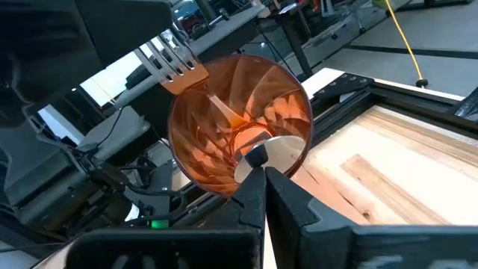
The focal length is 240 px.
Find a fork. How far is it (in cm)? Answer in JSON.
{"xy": [173, 63], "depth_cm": 14.1}
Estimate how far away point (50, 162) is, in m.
0.25
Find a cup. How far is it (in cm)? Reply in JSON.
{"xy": [238, 124], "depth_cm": 15.1}
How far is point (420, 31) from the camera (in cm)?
216.2
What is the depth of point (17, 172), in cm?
24.2
